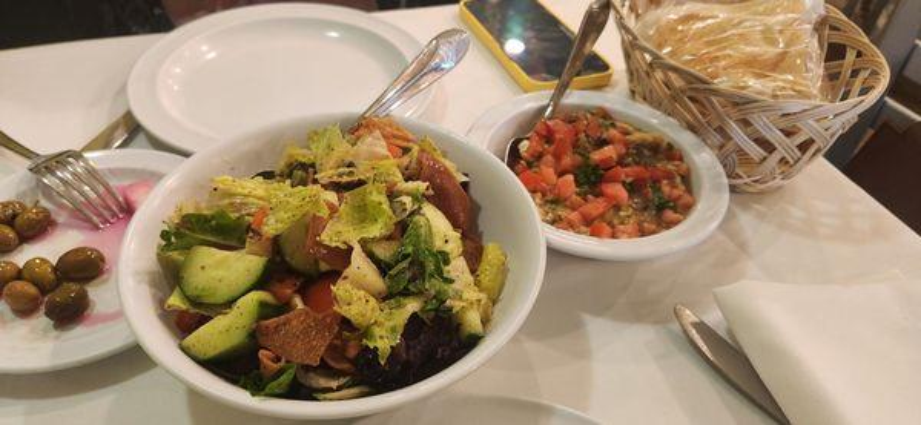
Q: Of the cucumber slice at [231, 329] and the metal spoon at [422, 71], which has the smaller depth?
A: The cucumber slice
Q: The green herb garnish at [419, 264] width?
A: 0.027 m
Q: Roughly how long would you say the white bowl of fattoush salad at [330, 267] is?
A: 0.190 m
Q: Depth of the green herb garnish at [419, 264] from the viewer?
A: 0.371 m
